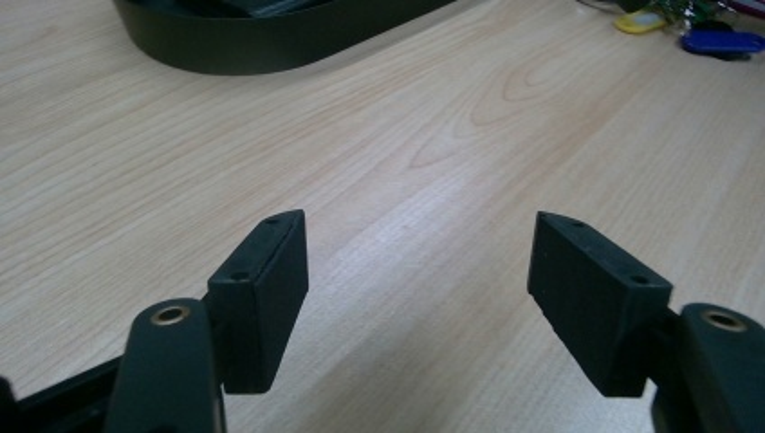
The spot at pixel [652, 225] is 0 mm above the tabletop.
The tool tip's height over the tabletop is 32 mm.
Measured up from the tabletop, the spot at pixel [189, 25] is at 27 mm.
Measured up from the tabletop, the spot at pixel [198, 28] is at 26 mm.
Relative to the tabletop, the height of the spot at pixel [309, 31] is 18 mm.
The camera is 126 mm above the tabletop.
